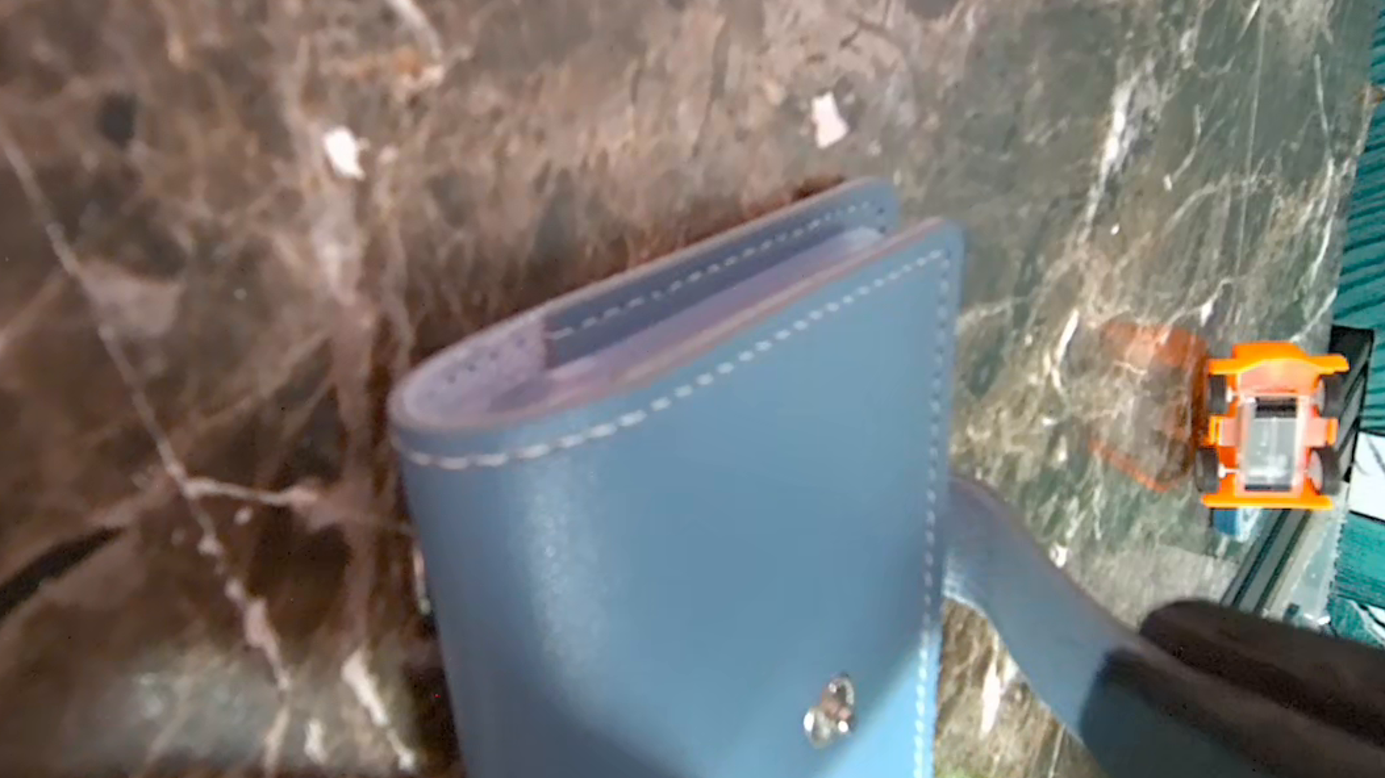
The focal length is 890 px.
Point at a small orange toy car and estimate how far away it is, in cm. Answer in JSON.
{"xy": [1271, 389], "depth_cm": 23.4}
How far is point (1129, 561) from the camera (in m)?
0.237
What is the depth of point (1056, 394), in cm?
18.2
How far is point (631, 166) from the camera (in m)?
0.093
